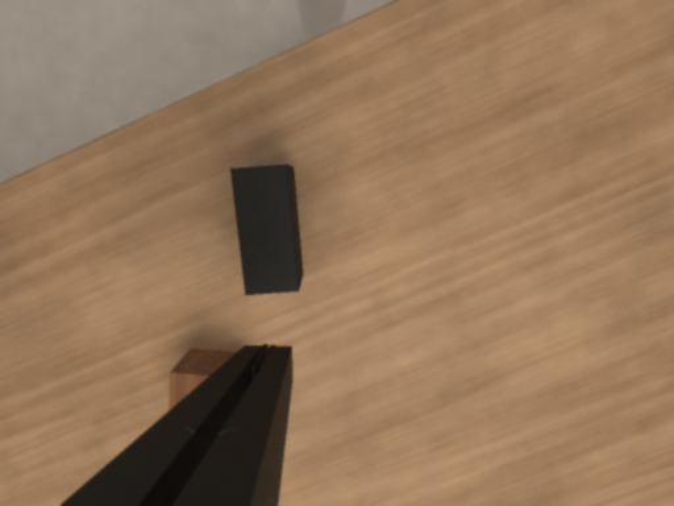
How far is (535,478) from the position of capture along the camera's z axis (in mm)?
263

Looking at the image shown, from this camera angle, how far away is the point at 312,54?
0.212 meters

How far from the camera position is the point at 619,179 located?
22.8 cm

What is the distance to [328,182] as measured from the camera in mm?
224

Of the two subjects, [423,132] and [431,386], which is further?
[431,386]

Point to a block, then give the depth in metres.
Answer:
(267, 228), 0.191 metres

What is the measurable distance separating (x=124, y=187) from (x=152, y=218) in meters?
0.023

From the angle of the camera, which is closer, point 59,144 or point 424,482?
point 424,482

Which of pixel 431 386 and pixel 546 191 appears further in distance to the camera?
pixel 431 386

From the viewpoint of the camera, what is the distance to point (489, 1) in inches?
8.23

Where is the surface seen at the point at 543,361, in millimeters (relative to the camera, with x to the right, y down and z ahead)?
(132, 70, 247)

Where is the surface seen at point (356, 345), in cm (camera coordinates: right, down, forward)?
(1.2, 5.9, 24.3)

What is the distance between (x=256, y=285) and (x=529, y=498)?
0.242 m

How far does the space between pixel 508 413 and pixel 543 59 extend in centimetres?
21.6

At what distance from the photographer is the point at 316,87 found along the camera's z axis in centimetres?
21.5

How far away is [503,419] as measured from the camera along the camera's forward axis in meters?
0.254

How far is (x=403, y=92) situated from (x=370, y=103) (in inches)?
0.76

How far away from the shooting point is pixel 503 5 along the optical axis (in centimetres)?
20.9
